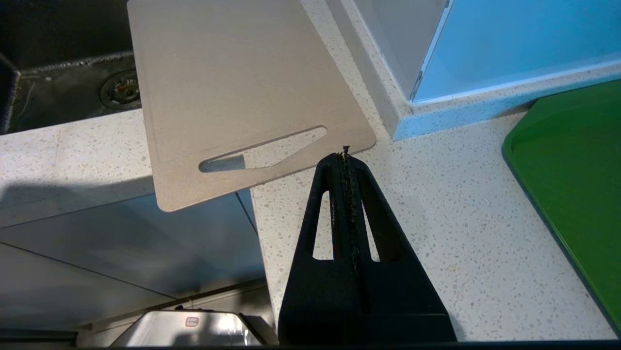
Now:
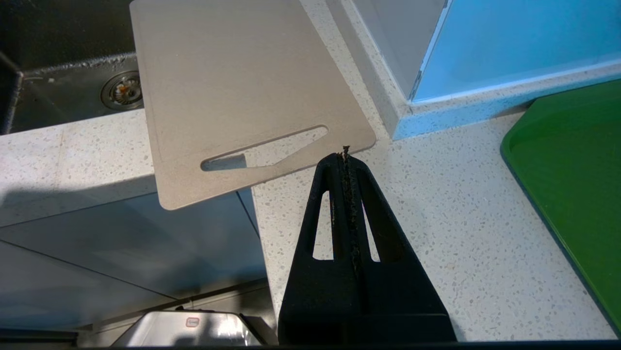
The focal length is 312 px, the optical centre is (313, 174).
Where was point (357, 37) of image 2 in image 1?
[357, 36]
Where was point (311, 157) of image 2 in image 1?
[311, 158]
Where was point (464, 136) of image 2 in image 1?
[465, 137]
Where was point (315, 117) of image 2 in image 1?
[314, 118]
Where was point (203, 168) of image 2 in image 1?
[201, 169]
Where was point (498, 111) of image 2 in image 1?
[500, 111]
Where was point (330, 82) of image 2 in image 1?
[330, 82]
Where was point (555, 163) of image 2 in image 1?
[557, 163]
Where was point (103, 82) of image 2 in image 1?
[101, 81]
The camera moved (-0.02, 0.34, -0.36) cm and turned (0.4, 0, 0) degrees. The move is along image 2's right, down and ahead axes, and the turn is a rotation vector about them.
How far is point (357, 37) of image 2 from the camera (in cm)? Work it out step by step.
Match in image 1: (357, 36)
Lens distortion: small
Corrected for the turn = (357, 36) rotated by (-0.4, 0, 0) degrees = (357, 39)
Parallax in y = 39 − 37 = 2 px, too small to triangulate
Depth by eye ≈ 39.1 cm
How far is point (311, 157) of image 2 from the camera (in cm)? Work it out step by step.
Match in image 1: (311, 158)
Lens distortion: small
Corrected for the turn = (311, 158) rotated by (-0.4, 0, 0) degrees = (311, 160)
Parallax in y = 160 − 157 = 3 px, too small to triangulate
Depth by eye ≈ 35.2 cm
